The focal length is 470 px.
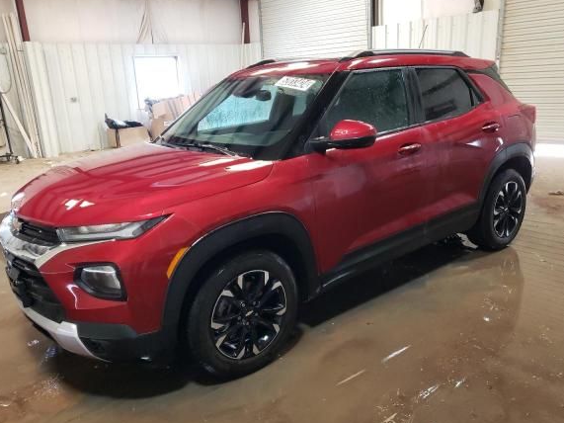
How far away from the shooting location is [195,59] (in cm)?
1181

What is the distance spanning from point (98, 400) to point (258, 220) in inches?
45.9

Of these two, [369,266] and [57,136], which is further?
[57,136]

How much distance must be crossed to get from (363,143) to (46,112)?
30.1ft

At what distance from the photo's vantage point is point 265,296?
2.34m

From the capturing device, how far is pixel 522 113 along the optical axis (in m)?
3.69

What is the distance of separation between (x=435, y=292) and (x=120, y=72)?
31.4 feet

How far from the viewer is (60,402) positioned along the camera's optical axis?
2258 mm

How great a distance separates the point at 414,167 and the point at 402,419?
1.49 meters

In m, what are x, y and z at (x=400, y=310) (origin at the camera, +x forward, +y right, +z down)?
(3.01, 0.76, 0.63)

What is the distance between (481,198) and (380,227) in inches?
43.8

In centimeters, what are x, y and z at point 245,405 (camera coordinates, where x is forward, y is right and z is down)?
(217, -17, 90)

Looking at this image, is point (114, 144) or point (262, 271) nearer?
point (262, 271)

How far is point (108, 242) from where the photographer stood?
192 cm

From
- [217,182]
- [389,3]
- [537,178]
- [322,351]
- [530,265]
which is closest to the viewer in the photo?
[217,182]

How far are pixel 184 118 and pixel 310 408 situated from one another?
2.09m

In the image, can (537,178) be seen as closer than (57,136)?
Yes

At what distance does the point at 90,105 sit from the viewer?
1042 cm

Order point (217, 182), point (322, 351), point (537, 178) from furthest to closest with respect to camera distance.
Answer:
point (537, 178)
point (322, 351)
point (217, 182)

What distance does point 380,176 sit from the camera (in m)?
2.72

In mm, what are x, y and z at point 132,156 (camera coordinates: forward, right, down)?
(2711, -860, -316)

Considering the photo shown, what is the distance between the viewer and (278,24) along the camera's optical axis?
1208cm

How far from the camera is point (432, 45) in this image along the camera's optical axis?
911 cm
